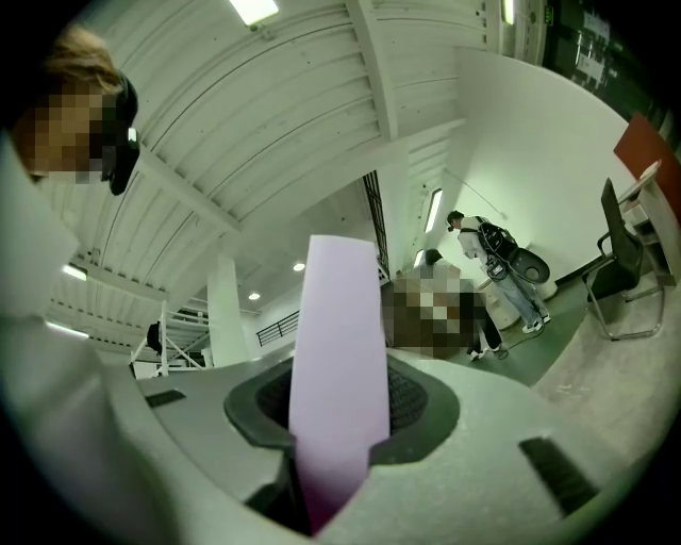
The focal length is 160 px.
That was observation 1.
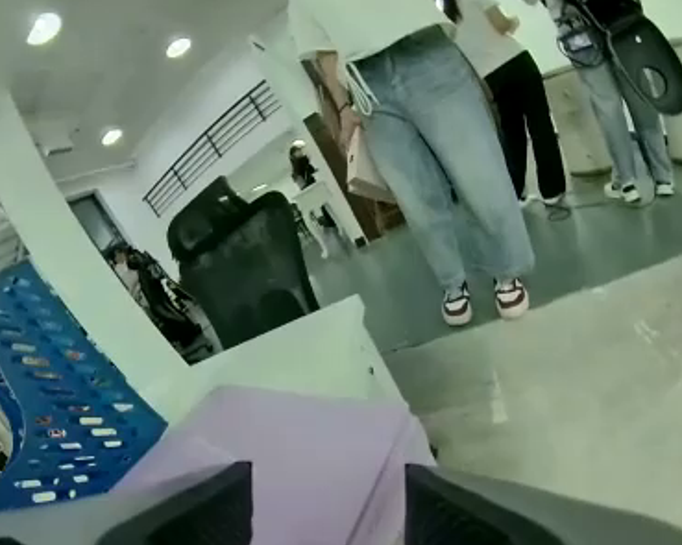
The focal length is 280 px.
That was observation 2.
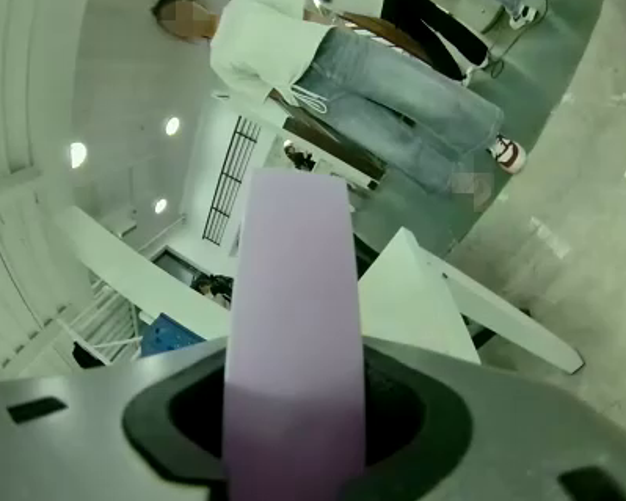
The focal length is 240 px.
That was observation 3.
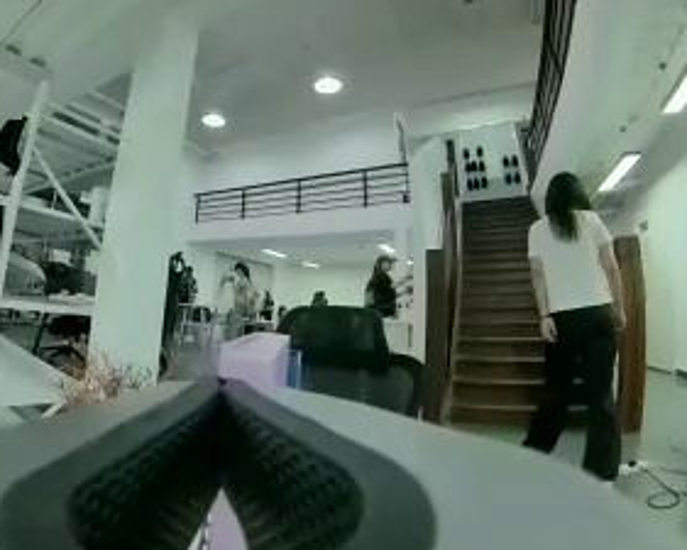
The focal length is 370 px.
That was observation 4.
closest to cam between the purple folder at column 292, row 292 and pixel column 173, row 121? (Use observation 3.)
The purple folder at column 292, row 292 is nearer the lens.
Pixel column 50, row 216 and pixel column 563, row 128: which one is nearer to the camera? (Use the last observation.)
That's pixel column 50, row 216.
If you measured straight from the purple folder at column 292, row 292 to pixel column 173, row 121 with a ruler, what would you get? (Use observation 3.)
The distance is about 7.35m.
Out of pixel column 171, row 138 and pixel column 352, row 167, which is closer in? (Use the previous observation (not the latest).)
Pixel column 352, row 167 is closest.
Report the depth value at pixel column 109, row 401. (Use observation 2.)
It's 0.29m away.
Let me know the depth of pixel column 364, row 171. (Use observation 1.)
It's roughly 1.61m from the lens.
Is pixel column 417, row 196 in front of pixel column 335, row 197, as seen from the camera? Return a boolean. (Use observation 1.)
True
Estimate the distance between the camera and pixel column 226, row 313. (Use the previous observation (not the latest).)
Approximately 1.56m.
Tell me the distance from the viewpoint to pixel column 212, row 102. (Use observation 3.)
5.90m or so.
